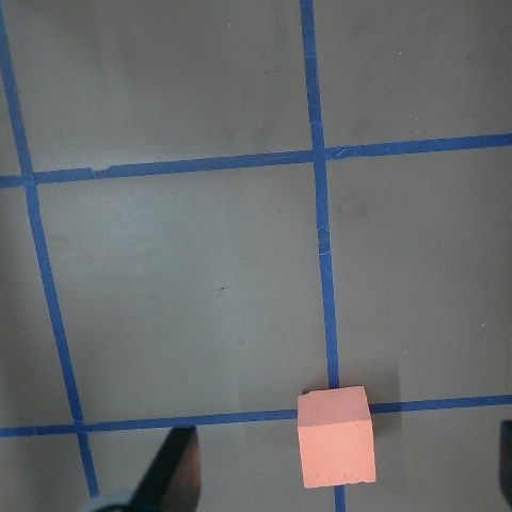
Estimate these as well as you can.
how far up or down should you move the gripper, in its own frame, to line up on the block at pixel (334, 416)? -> Down by 10.0cm.
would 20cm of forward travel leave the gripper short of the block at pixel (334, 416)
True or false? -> True.
